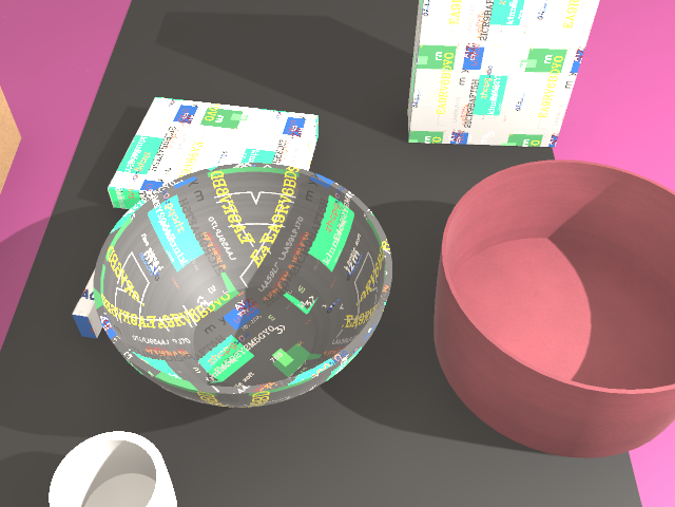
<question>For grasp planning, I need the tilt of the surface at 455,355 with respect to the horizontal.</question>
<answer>~87°</answer>
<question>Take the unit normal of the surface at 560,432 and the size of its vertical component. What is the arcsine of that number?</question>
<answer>~4°</answer>
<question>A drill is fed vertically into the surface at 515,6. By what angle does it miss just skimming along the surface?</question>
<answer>~0°</answer>
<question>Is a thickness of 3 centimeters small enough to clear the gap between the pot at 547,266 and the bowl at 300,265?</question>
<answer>no</answer>
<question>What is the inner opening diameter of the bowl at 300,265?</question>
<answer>~11 centimeters</answer>
